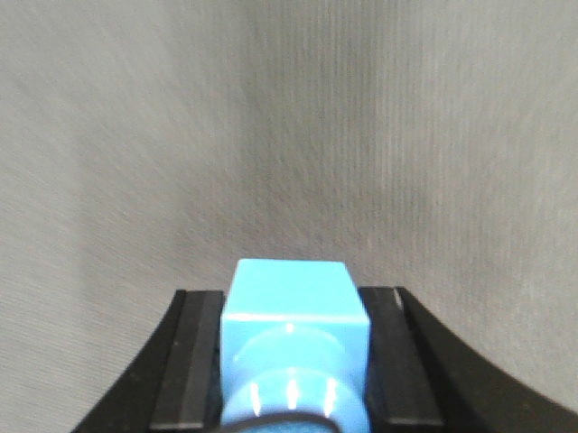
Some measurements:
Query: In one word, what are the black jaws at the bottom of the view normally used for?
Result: Gripping
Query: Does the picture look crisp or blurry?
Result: The picture looks soft and somewhat blurry.
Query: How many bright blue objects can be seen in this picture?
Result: There is one bright blue object.
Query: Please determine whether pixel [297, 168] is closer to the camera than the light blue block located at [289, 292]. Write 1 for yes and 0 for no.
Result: 0
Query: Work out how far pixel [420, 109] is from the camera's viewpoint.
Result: Roughly 16.8 cm.
